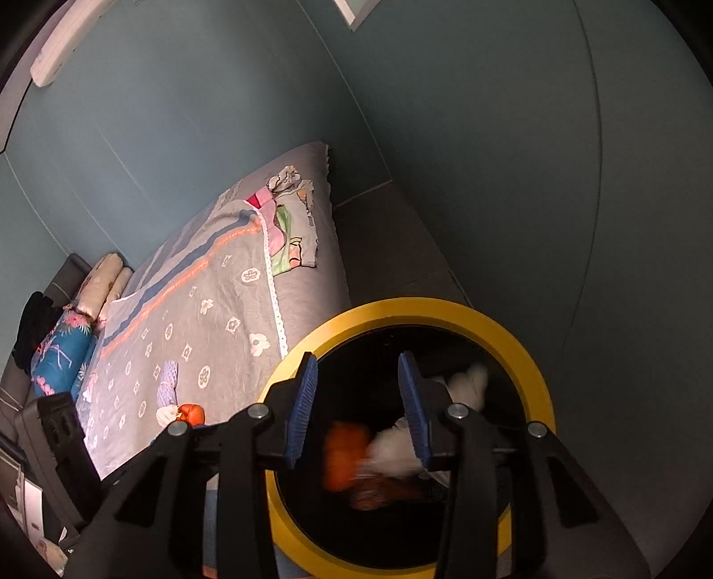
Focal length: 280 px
depth of the point at 156,429: 41.4 cm
camera-to-point at 202,220 distance: 133.1 cm
the point at 586,373 distance from viewpoint: 24.0 cm
the point at 339,86 distance to camera: 119.8 cm
